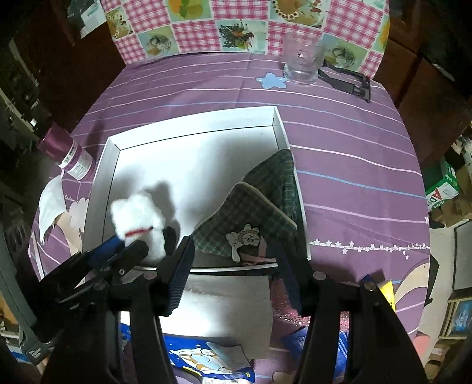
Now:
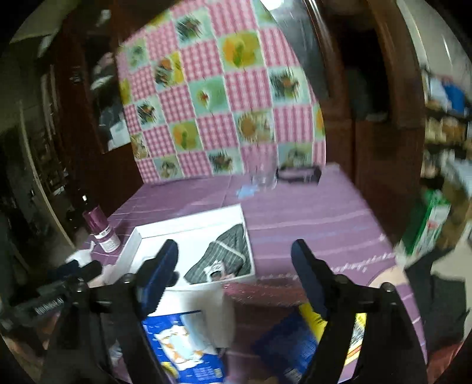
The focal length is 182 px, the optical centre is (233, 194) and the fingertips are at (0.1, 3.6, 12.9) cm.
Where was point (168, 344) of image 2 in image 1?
[190, 359]
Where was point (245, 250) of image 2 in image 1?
[299, 211]
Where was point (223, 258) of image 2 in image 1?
[261, 222]
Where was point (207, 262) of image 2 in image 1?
[231, 224]
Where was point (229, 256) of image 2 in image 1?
[274, 221]
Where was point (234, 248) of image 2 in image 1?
[283, 207]
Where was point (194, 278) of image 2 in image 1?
[209, 246]
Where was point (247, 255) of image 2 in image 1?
[300, 219]
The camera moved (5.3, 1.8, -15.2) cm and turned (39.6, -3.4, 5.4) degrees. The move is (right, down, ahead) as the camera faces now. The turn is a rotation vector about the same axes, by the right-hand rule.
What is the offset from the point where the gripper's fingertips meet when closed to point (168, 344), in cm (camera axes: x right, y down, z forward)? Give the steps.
In image 1: (190, 359)
Lens distortion: too large to triangulate
Depth ≈ 13.9 cm
Right of the camera ≈ -7.2 cm
Down from the camera ≈ 16.5 cm
From the fingertips = (right, down, depth) − fingertips = (-7.2, 16.5, 13.9) − (0.1, 3.6, 12.9) = (-7.3, 12.9, 1.0) cm
Between the fingers? no
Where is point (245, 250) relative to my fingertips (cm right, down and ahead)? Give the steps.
In image 1: (299, 211)
Lens distortion: small
With the camera's turn undone = (299, 211) rotated by (-39.6, 3.4, -5.4) degrees = (351, 367)
Disparity in y = 367 − 250 = 117 px
Pixels from centre = 367 − 194 = 173 px
Depth = (focal length × move down − pixels from centre × move ahead) / disparity = (182 × 1.8 − 173 × (-15.2)) / 117 = (327.6 − (-2629.6)) / 117 = 2957.2 / 117 = 25.3 cm
Right of the camera ≈ 1.8 cm
Down from the camera ≈ 8.1 cm
From the fingertips = (right, down, depth) − fingertips = (1.8, 8.1, 25.3) − (0.1, 3.6, 12.9) = (1.7, 4.5, 12.4) cm
Between the fingers? no
